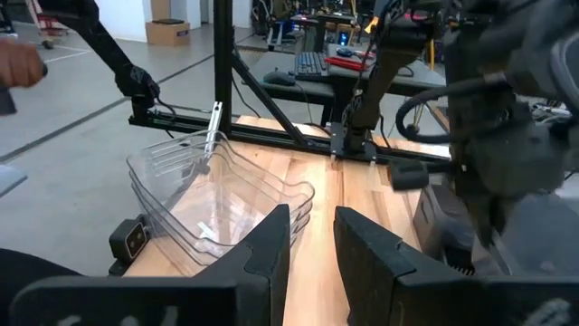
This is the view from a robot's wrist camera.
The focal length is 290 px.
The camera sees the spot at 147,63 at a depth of 412 centimetres.
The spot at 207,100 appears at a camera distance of 320 centimetres.
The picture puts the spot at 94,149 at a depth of 214 centimetres.
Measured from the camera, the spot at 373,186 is 71 centimetres away.
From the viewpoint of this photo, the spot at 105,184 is 183 centimetres away.
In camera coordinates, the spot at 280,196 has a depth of 63 centimetres.
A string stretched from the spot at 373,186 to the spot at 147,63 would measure 433 centimetres.
